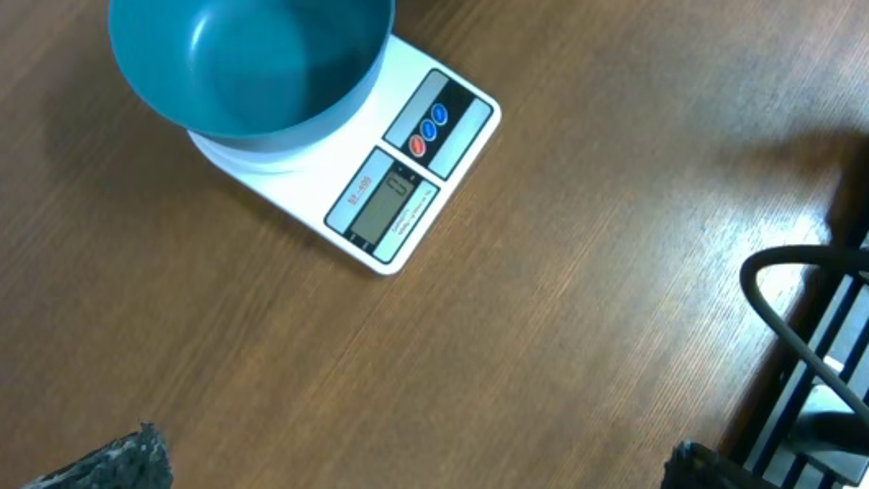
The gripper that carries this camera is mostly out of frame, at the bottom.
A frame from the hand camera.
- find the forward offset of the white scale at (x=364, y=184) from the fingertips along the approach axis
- 29.6 cm
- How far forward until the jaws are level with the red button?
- 31.4 cm
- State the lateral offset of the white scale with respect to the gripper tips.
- left 4.3 cm
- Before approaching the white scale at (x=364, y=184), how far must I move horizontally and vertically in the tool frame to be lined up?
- left 4.3 cm and down 3.4 cm
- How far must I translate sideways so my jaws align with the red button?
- left 0.5 cm
